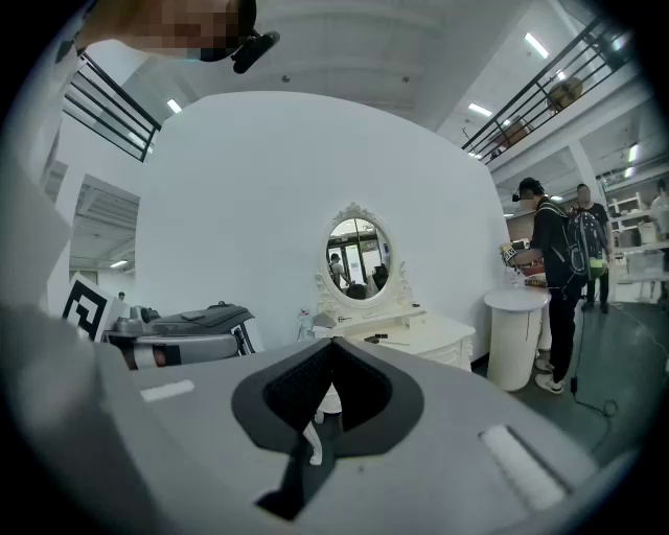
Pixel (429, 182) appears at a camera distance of 1124 millimetres.
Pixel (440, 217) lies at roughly 1110 millimetres from the camera.
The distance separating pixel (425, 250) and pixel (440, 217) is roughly 318 millimetres.
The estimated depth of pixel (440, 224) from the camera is 1106 millimetres.
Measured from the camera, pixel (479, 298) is 1100 millimetres away.
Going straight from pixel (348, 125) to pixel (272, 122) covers 678 millimetres.
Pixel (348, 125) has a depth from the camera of 1120 millimetres.
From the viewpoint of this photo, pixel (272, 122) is 1079 millimetres away.
